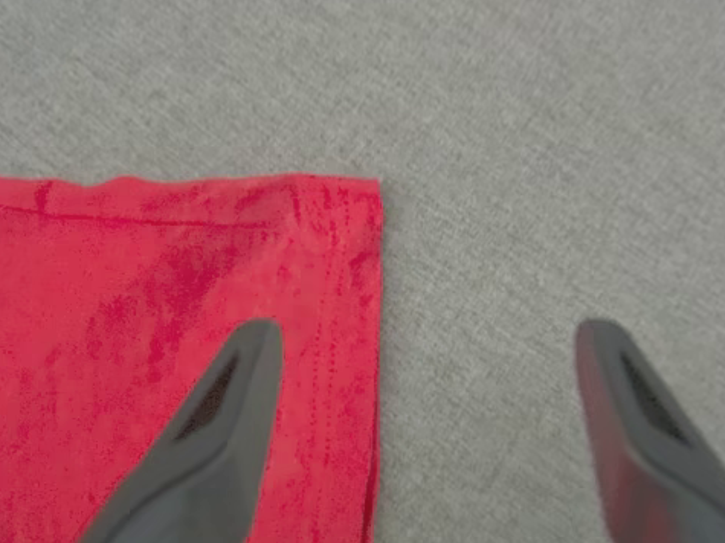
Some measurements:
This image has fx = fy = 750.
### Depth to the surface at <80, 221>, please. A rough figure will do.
235 mm

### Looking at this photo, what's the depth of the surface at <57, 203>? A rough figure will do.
237 mm

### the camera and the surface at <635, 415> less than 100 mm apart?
yes

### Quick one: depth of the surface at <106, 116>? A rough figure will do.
247 mm

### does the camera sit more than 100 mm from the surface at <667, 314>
yes

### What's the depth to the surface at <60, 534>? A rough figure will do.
208 mm

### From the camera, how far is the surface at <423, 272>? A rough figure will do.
232 mm

